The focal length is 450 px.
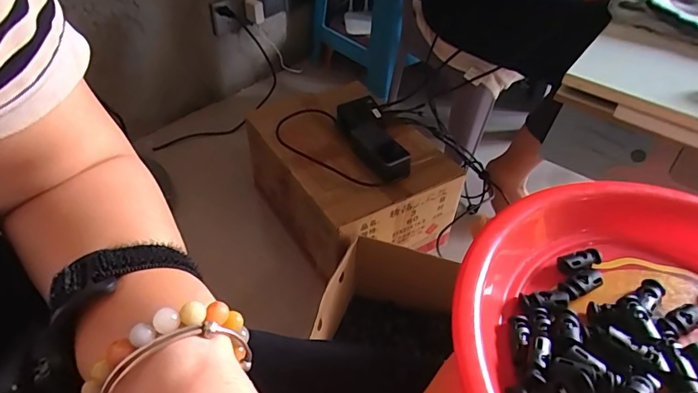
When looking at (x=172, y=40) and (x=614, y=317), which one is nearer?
(x=614, y=317)

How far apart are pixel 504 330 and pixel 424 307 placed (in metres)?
0.56

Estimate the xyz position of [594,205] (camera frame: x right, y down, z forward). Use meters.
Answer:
(0.174, 0.006, 0.319)

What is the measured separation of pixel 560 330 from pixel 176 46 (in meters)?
1.13

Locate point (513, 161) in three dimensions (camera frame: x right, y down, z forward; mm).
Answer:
(337, -72, 922)

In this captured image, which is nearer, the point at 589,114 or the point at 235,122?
the point at 589,114

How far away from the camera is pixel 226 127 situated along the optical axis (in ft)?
3.77

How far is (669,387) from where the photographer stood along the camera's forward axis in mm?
236

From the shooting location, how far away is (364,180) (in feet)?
2.62

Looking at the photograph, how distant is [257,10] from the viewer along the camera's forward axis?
1.19m

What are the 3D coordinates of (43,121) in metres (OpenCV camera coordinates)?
(-0.148, -0.036, 0.219)

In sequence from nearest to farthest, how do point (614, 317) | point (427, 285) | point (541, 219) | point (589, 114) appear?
point (614, 317), point (541, 219), point (589, 114), point (427, 285)

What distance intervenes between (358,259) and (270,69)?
746mm

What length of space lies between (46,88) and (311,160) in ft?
1.93

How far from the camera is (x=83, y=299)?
19.8 cm

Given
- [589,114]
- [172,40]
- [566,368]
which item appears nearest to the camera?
[566,368]

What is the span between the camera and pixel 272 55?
1.34 metres

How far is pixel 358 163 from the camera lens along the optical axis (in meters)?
0.84

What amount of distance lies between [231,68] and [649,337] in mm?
1233

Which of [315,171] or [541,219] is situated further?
[315,171]

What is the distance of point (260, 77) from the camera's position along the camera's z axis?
4.358 feet

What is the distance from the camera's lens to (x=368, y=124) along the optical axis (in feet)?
2.89

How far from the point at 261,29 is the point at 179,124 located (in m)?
0.35
